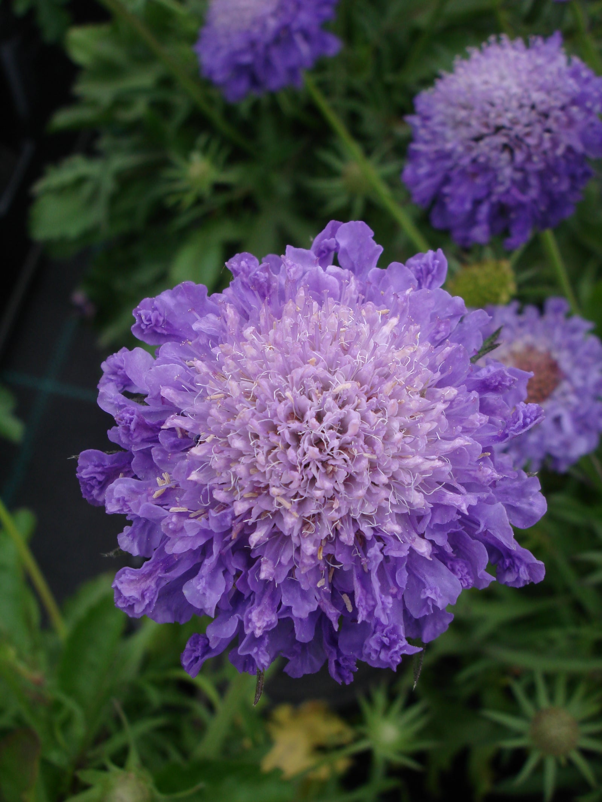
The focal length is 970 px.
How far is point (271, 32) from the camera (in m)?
0.207
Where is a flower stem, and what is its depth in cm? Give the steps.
Pixel: (366, 166)
Endpoints: (305, 75), (424, 249)
Size in pixels = √((424 − 305)² + (249 − 75)²) = 211 px
Actual size ≈ 4.2 cm
Depth = focal length × actual size ÷ size in pixels = 970 × 4.2 ÷ 211 = 19.3 cm
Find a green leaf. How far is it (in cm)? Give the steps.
Pixel: (91, 659)
Endpoints: (88, 734), (104, 597)
Size in pixels = √((104 − 88)² + (734 − 597)²) = 138 px
Actual size ≈ 2.6 cm
Depth = focal length × actual size ÷ size in pixels = 970 × 2.6 ÷ 138 = 18.3 cm
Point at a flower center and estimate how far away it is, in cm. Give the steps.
Pixel: (323, 420)
Endpoints: (201, 427), (441, 415)
Size in pixels = √((441 − 201)² + (427 − 415)²) = 240 px
Actual size ≈ 3.3 cm
Depth = focal length × actual size ÷ size in pixels = 970 × 3.3 ÷ 240 = 13.3 cm
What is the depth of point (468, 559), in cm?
13.2
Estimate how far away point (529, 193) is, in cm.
17.4
